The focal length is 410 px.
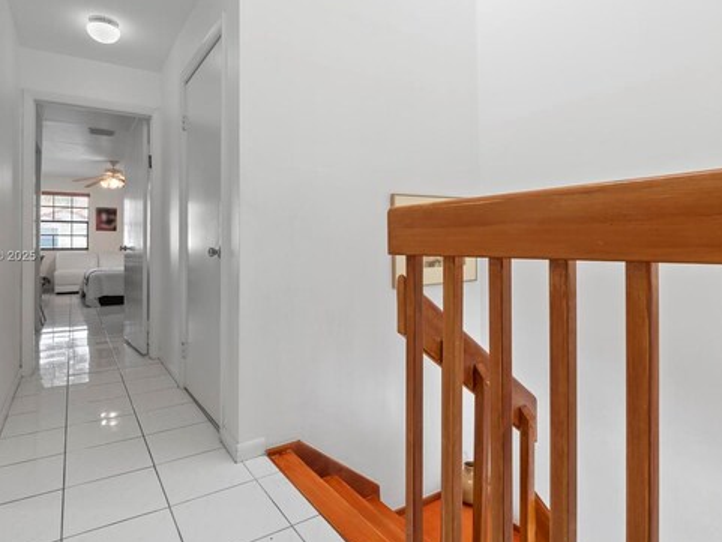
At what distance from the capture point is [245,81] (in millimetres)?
1763

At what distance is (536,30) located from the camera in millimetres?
2588

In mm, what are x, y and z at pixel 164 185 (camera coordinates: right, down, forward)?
(-1575, -683, 3093)

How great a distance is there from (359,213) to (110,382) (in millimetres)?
2092

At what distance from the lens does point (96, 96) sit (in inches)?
116

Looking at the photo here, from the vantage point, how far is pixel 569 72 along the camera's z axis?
245cm

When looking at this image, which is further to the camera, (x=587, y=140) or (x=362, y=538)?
(x=587, y=140)

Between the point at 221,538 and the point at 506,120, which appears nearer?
the point at 221,538

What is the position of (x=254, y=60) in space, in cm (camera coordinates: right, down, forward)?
(-49, -96, 178)

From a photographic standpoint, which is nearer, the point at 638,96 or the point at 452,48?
the point at 638,96

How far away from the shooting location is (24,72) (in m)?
2.69

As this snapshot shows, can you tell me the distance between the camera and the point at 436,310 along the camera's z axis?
1032 mm

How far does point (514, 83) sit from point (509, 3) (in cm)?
53

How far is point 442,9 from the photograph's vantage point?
103 inches

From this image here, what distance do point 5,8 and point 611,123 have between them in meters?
3.43

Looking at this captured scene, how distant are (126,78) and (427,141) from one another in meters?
2.47

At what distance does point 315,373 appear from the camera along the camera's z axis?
202cm

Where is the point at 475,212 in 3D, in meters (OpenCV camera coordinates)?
(0.20, -0.11, 0.76)

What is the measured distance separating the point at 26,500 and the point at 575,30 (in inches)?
136

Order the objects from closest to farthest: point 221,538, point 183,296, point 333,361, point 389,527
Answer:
point 221,538 → point 389,527 → point 333,361 → point 183,296

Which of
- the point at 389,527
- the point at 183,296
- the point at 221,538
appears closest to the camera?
the point at 221,538

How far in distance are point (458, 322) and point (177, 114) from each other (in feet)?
8.75

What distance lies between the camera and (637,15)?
84.9 inches
